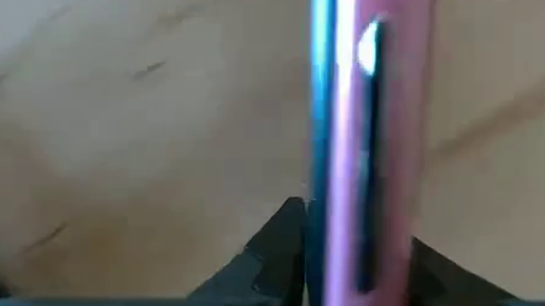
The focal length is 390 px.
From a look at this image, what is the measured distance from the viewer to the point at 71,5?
4.39 inches

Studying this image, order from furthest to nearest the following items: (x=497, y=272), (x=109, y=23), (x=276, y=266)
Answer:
(x=497, y=272), (x=109, y=23), (x=276, y=266)

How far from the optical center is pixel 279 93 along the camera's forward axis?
12.0cm

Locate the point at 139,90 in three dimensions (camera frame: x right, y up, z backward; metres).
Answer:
(-0.040, 0.019, -0.119)

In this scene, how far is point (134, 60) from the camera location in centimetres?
11.6

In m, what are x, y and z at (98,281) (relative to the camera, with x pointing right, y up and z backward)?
(-0.062, -0.046, -0.142)

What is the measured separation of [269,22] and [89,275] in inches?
4.23

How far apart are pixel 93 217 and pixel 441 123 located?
0.391 ft

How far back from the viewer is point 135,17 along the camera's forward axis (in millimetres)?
112

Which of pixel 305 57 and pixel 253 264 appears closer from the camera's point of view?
pixel 253 264

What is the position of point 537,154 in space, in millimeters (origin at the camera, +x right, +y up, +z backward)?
(88, -1, -126)

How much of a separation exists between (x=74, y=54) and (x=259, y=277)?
0.301ft

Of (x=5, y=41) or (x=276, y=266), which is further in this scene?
(x=5, y=41)

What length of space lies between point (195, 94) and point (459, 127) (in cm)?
8.4

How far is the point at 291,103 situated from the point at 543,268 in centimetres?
11.3

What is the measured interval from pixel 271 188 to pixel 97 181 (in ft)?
0.187

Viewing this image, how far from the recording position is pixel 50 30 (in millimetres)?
114

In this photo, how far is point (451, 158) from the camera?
4.99 inches

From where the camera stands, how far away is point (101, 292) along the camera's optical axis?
0.469 ft

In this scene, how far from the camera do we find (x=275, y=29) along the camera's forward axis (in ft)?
0.370

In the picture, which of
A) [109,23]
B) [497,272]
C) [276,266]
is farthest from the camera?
[497,272]

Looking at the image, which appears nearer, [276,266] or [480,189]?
[276,266]

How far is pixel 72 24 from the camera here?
113 millimetres
